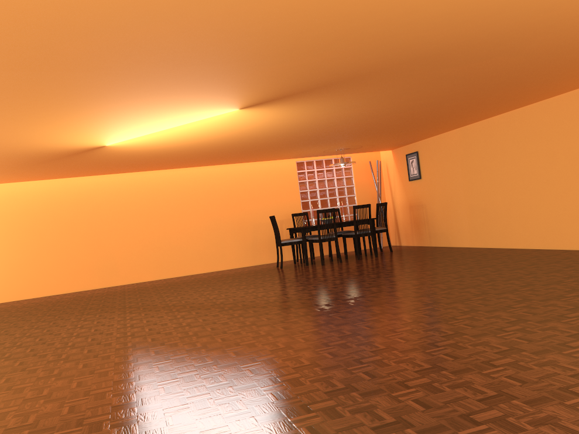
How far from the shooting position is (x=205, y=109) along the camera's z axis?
14.1 feet

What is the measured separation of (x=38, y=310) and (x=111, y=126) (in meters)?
2.88

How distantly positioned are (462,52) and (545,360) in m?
2.22

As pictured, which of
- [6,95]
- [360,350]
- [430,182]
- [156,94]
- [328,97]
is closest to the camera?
[360,350]

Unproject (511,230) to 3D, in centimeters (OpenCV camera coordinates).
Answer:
(283, 18, 665)

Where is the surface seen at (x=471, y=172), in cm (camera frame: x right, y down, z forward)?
(254, -62, 726)

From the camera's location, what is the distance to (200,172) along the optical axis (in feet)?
28.3

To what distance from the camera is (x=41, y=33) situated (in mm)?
2392

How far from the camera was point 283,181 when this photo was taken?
906cm

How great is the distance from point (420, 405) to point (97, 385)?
1.65m

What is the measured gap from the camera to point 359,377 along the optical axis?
2.27 meters

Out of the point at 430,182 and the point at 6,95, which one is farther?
the point at 430,182

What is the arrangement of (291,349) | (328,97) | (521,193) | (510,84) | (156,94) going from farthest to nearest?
(521,193)
(510,84)
(328,97)
(156,94)
(291,349)

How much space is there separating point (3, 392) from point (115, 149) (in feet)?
11.3

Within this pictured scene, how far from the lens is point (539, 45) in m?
3.63

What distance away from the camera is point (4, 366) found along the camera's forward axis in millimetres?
3337

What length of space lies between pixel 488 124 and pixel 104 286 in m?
6.10

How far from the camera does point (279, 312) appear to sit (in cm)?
409

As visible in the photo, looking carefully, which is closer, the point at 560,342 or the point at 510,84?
the point at 560,342

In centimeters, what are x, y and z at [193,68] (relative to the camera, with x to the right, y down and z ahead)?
(-59, -91, 318)

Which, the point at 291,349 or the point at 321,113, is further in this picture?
the point at 321,113

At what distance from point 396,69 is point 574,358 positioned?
2358 mm

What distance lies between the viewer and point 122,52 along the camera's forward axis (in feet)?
9.09
